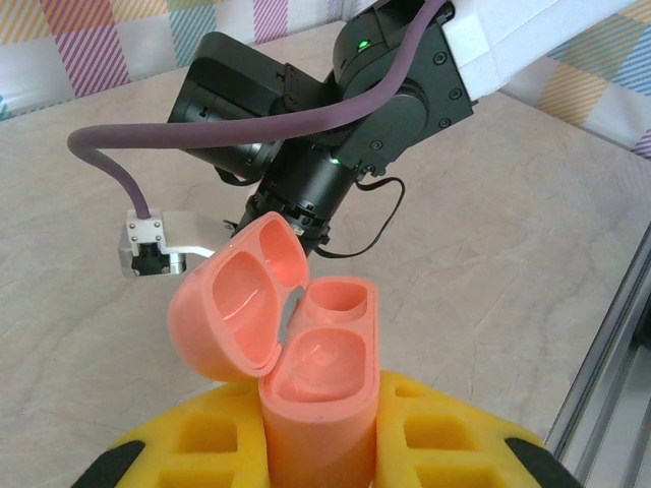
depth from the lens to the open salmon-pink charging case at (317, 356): 79 millimeters
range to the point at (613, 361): 381 millimeters
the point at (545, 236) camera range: 488 millimeters
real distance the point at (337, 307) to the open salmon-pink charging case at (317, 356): 30 millimeters
